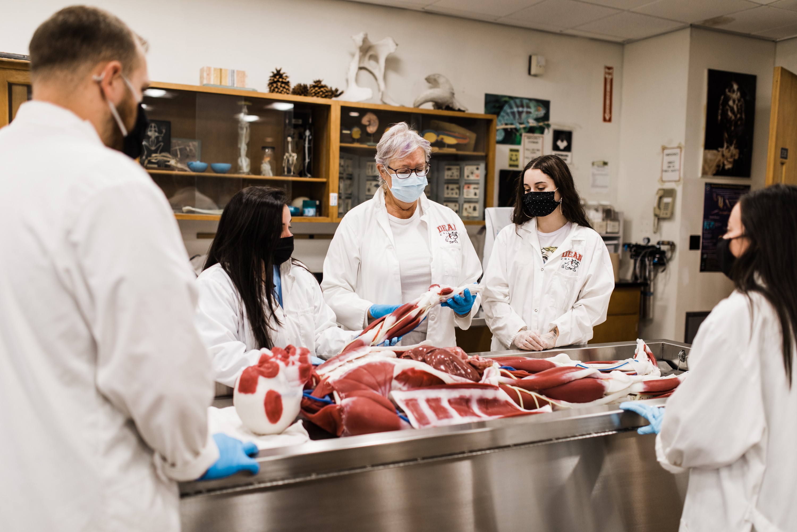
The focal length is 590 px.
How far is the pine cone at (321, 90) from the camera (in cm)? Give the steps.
Opposite edges: (307, 94), (332, 94)
True size across the line of sight ≈ 18.2 cm
Apparent size = 332 - 307 = 25 px
Distance = focal length × true size / apparent size = 590 × 18.2 / 25 = 429.5 cm
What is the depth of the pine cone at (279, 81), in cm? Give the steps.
Opposite edges: (279, 67), (279, 93)
True size across the line of sight ≈ 18.6 cm
Apparent size = 93 - 67 = 26 px
Distance = focal length × true size / apparent size = 590 × 18.6 / 26 = 422.1 cm
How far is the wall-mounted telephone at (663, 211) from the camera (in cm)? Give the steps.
Opposite edges: (661, 188), (656, 233)
True size across the line of sight ≈ 39.6 cm
Apparent size = √((661 - 656)² + (233 - 188)²) = 45 px
Distance = focal length × true size / apparent size = 590 × 39.6 / 45 = 519.2 cm
